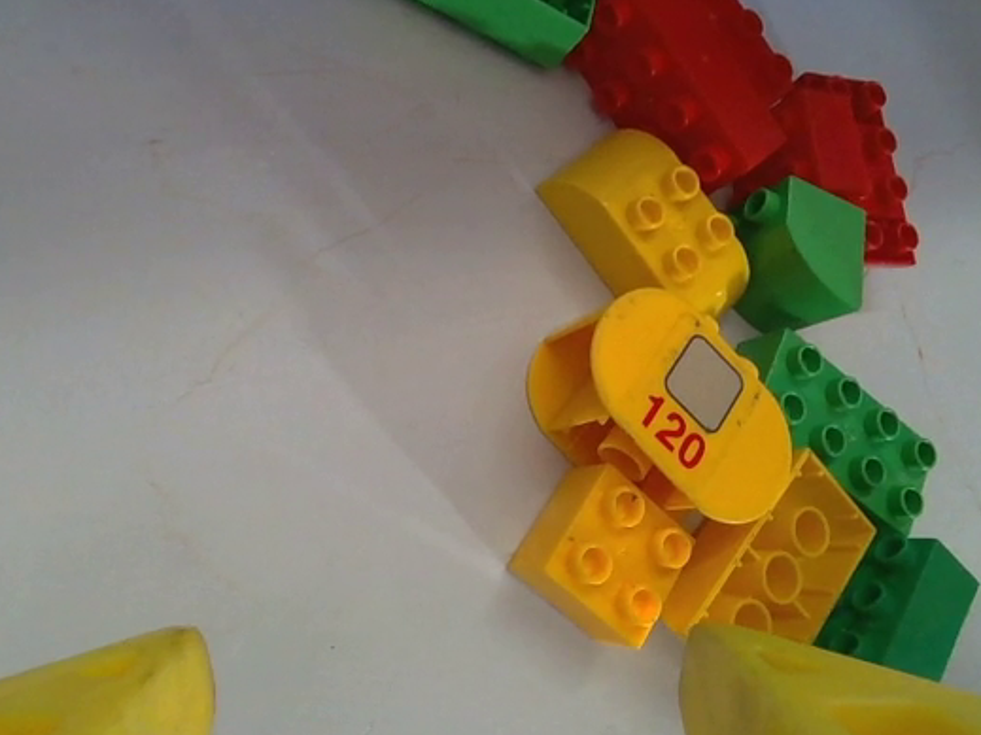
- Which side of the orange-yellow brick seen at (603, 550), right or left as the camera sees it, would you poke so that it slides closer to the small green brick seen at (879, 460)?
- Left
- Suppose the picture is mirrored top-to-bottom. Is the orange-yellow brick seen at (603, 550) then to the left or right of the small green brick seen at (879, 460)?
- Left
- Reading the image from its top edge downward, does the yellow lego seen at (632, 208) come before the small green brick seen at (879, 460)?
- Yes
